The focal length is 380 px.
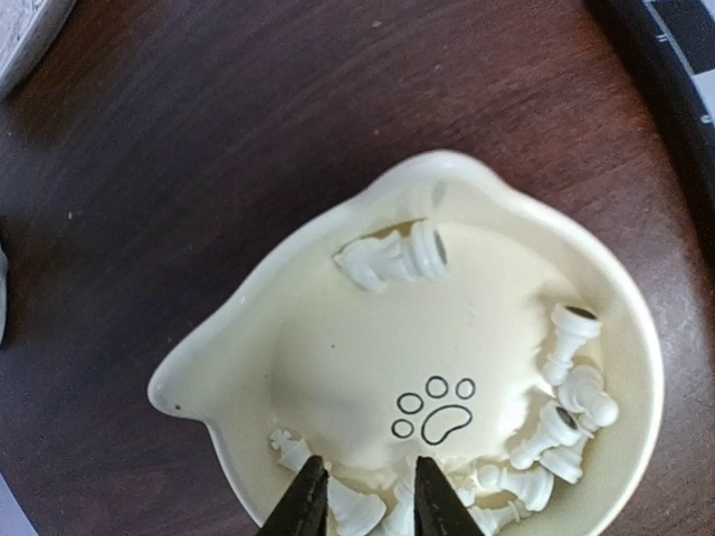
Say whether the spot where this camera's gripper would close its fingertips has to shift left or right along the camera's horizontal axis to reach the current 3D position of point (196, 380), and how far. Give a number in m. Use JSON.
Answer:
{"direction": "left", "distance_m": 0.043}

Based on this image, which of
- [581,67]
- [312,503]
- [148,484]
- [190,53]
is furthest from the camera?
[148,484]

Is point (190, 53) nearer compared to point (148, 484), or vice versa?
point (190, 53)

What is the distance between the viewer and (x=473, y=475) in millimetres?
111

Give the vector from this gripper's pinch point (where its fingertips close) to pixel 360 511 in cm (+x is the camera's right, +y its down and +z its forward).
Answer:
(-0.4, 2.6, 1.8)

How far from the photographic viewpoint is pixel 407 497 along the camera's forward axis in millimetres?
114

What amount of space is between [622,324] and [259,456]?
0.113 metres

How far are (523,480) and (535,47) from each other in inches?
5.84

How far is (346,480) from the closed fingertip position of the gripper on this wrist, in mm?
30

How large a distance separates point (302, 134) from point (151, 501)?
0.656 ft

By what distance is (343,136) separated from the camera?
0.123m

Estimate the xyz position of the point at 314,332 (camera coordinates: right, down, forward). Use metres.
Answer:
(-0.017, 0.017, 0.116)

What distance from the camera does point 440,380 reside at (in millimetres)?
112

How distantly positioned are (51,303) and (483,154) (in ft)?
0.740

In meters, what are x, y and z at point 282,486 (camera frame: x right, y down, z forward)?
(-0.028, 0.068, 0.109)

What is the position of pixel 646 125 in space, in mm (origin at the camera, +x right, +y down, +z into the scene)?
(101, -56, 103)

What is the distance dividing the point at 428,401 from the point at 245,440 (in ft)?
0.192

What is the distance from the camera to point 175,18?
5.21 inches

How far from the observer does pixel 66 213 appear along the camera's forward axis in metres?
0.152

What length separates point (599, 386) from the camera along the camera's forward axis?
0.305 feet

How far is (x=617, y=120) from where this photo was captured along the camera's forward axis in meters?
0.105

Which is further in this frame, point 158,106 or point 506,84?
point 158,106

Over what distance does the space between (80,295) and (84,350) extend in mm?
29

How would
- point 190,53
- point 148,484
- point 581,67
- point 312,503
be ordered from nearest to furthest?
point 312,503 < point 581,67 < point 190,53 < point 148,484

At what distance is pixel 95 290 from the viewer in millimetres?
150

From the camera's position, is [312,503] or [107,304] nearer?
[312,503]

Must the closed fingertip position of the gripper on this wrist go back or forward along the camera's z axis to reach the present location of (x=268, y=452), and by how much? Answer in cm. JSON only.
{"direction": "forward", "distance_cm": 1.8}
